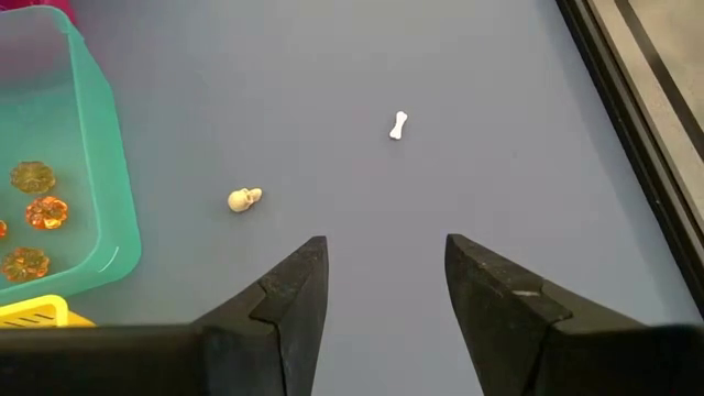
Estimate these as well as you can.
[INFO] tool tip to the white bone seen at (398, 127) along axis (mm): 202
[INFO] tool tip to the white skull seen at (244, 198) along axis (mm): 145
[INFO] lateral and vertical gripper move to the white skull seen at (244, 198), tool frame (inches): 3.4 left / 1.4 down
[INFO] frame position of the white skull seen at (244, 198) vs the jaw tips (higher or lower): higher
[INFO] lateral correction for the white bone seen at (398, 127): right
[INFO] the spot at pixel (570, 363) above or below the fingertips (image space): below
